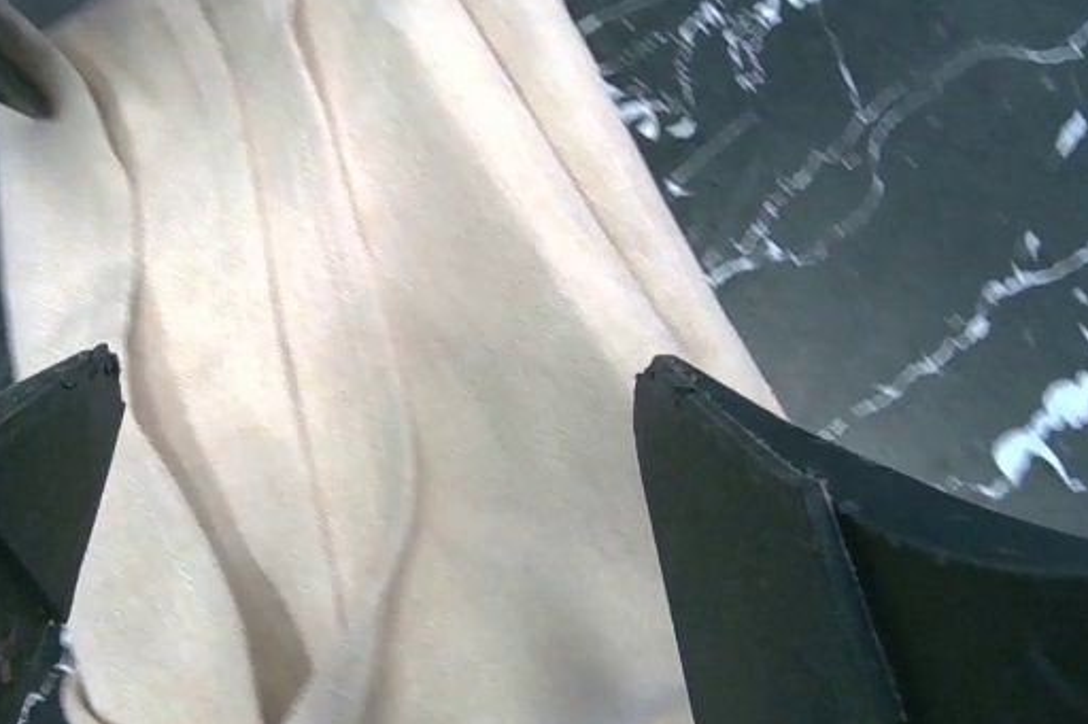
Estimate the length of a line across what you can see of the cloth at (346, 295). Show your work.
Real size ≈ 18.6 cm
Edge pixels: (11, 346), (683, 244)
Size in pixels = √((683 − 11)² + (346 − 244)²) = 680 px
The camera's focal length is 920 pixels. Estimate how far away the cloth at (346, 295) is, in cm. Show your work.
Depth = focal length × real size / size in pixels = 920 × 18.6 / 680 = 25.2 cm
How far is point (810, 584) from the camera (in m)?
0.084
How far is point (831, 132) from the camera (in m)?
0.223
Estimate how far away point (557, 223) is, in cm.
22.4
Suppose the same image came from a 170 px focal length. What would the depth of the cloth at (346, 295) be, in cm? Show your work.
Depth = focal length × real size / size in pixels = 170 × 18.6 / 680 = 4.7 cm
